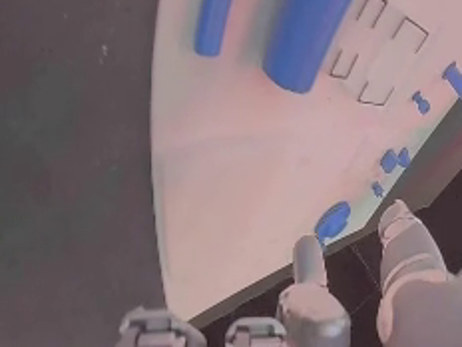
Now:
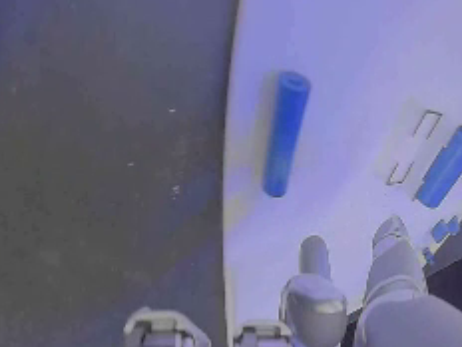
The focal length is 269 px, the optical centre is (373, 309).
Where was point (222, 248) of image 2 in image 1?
[151, 134]
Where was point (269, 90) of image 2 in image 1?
out of view
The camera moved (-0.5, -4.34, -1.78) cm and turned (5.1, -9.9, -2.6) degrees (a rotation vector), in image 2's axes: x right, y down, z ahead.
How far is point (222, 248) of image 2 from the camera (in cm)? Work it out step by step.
In image 1: (151, 134)
Lens distortion: too large to triangulate
Depth ≈ 15.6 cm
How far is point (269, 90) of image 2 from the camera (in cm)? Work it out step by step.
In image 1: out of view, so can't triangulate
Depth ≈ 9.6 cm
